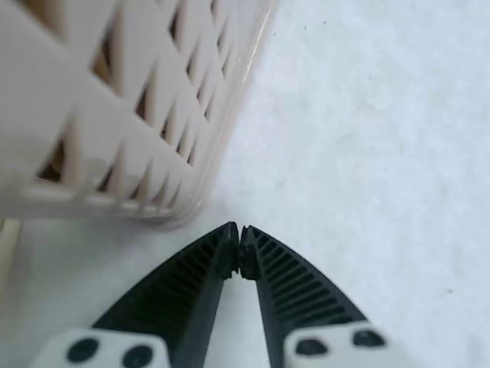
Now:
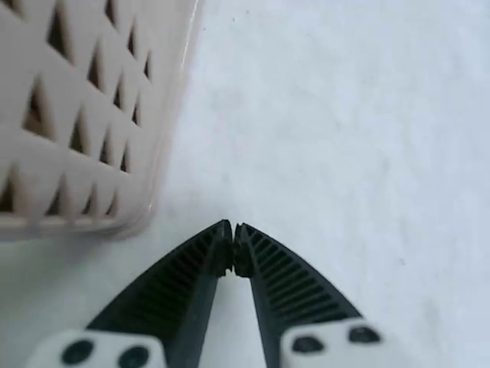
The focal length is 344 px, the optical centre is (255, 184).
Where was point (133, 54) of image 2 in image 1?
[219, 46]
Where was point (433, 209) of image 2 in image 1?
[477, 239]
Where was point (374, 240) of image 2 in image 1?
[414, 263]
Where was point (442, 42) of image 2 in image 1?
out of view
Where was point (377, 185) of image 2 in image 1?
[424, 208]
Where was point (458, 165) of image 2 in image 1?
out of view
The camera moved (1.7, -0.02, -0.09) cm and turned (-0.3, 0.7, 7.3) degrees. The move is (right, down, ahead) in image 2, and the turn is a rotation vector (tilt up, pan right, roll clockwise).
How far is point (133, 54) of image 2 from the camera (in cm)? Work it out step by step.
Match in image 1: (219, 46)
Lens distortion: small
Corrected for the turn = (219, 46) rotated by (0.3, -0.7, -7.3) degrees = (197, 50)
Shift in x = 197 − 133 = 64 px
Pixels from centre = 197 − 255 = -58 px
Depth = (focal length × move right − pixels from centre × move ahead) ÷ shift = (344 × 1.7 − (-58) × (-0.09)) ÷ 64 = (584.8 − 5.22) ÷ 64 = 579.58 ÷ 64 = 9.1 cm
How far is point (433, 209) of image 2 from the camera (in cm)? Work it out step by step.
Match in image 1: (477, 239)
Lens distortion: small
Corrected for the turn = (477, 239) rotated by (0.3, -0.7, -7.3) degrees = (476, 209)
Shift in x = 476 − 433 = 43 px
Pixels from centre = 476 − 255 = 221 px
Depth = (focal length × move right − pixels from centre × move ahead) ÷ shift = (344 × 1.7 − 221 × (-0.09)) ÷ 43 = (584.8 − (-19.89)) ÷ 43 = 604.69 ÷ 43 = 14.1 cm
